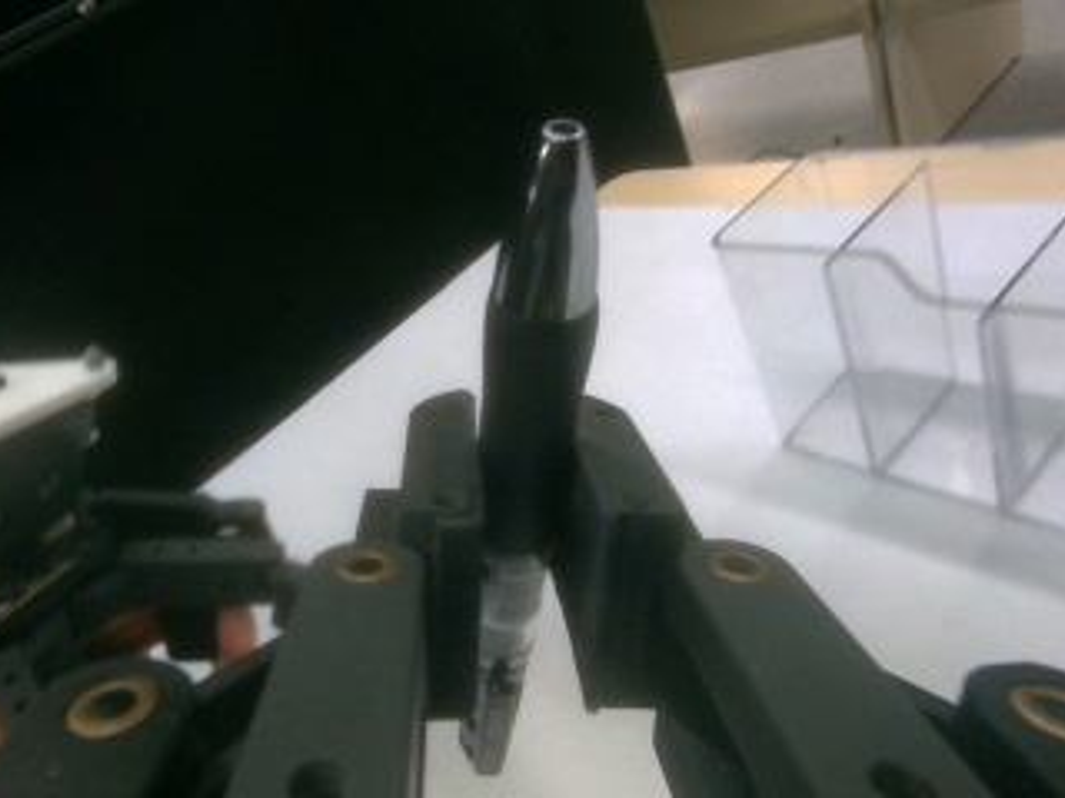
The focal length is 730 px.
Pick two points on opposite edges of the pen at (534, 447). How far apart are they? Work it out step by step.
Real size ≈ 1.1 cm
Opposite edges: (481, 443), (574, 451)
Size in pixels = √((574 − 481)² + (451 − 443)²) = 93 px
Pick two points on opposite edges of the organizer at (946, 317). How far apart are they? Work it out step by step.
Real size ≈ 11.0 cm
Opposite edges: (935, 164), (935, 490)
Size in pixels = 490 − 164 = 326 px
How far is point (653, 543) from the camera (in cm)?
7.4
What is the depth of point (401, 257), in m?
1.31
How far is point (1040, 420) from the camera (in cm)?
20.2
